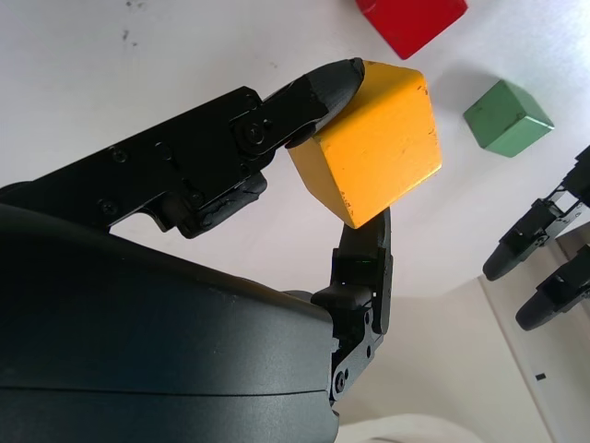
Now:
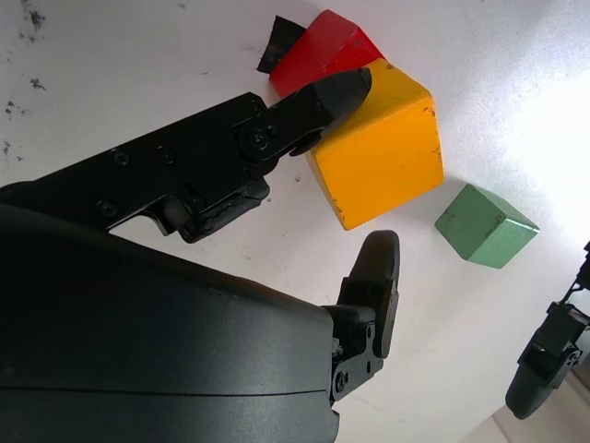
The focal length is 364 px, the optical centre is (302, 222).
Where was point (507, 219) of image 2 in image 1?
[527, 116]
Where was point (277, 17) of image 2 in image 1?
out of view
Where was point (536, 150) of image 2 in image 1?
[575, 50]
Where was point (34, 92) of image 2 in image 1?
out of view
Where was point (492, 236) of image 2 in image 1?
[510, 130]
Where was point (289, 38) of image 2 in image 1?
out of view
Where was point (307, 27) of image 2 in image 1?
out of view
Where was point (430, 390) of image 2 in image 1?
[432, 253]
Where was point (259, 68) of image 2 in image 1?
out of view
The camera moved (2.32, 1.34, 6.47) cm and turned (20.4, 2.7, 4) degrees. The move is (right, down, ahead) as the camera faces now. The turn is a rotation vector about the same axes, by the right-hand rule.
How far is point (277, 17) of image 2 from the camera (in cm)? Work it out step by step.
Same point in image 1: out of view, so can't triangulate
Depth ≈ 18.3 cm
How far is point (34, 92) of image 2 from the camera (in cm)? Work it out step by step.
Same point in image 1: out of view, so can't triangulate
Depth ≈ 17.5 cm
